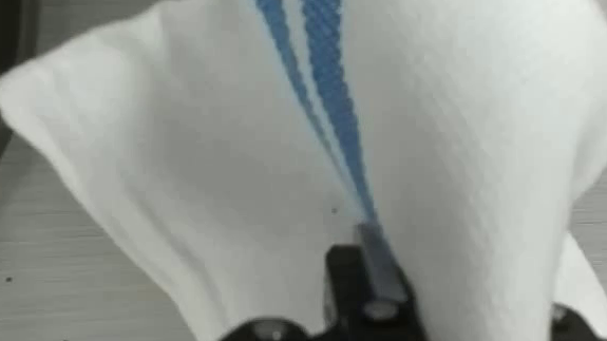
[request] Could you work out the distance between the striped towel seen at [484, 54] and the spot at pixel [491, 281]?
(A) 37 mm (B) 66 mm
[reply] A
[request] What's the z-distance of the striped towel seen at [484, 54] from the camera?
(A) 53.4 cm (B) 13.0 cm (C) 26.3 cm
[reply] B
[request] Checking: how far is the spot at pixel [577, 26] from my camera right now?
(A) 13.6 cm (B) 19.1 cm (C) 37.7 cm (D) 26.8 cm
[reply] A
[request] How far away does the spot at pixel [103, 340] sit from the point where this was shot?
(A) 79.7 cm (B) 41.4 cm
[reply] B
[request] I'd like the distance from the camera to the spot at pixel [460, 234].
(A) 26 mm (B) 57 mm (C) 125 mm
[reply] C
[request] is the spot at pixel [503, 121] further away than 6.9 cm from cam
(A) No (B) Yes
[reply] B
